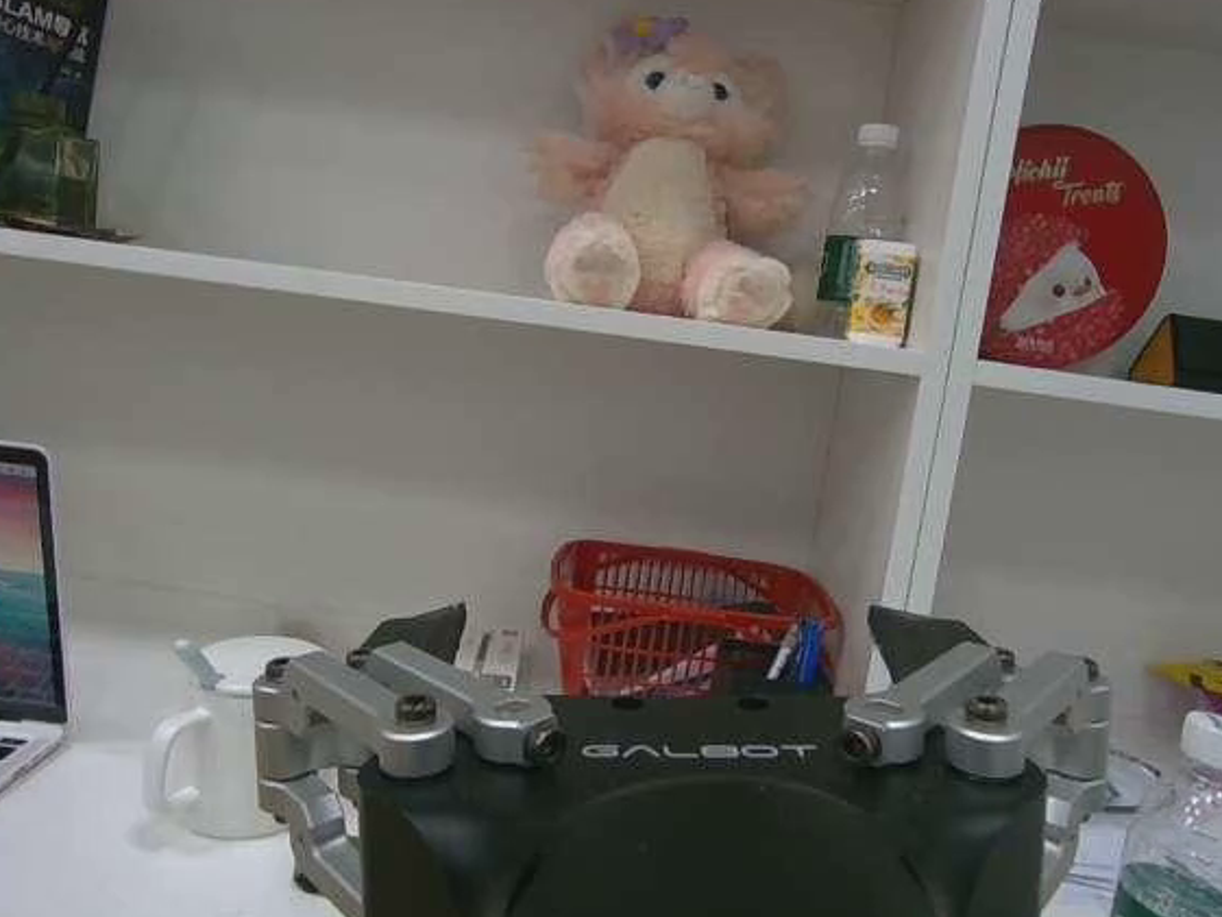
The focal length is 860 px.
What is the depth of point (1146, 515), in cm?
87.4
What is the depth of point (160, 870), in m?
0.477
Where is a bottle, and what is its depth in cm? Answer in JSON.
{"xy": [1175, 874], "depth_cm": 43.0}
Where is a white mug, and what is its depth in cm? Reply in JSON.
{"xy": [225, 761], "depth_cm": 50.4}
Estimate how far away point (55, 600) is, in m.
0.557
